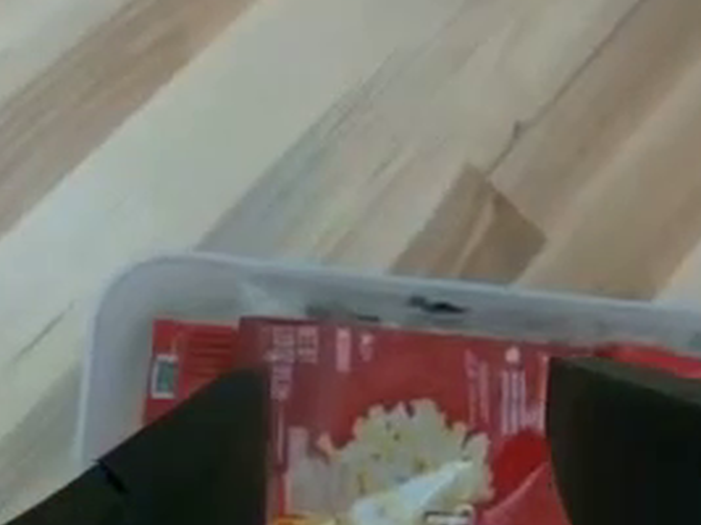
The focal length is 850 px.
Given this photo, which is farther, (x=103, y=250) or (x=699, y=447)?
(x=103, y=250)

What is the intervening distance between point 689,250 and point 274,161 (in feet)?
0.49

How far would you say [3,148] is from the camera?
0.813 feet

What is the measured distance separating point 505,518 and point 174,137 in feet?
0.49

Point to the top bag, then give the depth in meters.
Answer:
(403, 492), 0.231 meters

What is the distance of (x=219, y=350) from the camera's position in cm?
24.5

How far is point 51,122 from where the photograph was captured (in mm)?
253

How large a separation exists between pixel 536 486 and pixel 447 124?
122mm

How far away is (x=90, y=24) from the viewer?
263 millimetres

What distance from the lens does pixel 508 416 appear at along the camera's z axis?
0.790ft

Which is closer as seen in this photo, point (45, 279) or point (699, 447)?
point (699, 447)

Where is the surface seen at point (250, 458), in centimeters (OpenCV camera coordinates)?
(-1.1, 2.1, 9.3)

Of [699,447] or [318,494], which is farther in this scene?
[318,494]

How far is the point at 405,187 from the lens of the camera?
0.28 m

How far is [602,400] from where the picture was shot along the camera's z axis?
0.09 metres

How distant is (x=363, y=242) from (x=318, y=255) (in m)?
0.02

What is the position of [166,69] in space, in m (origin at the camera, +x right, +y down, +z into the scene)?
(-0.058, -0.061, 0.267)

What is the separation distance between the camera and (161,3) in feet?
0.89
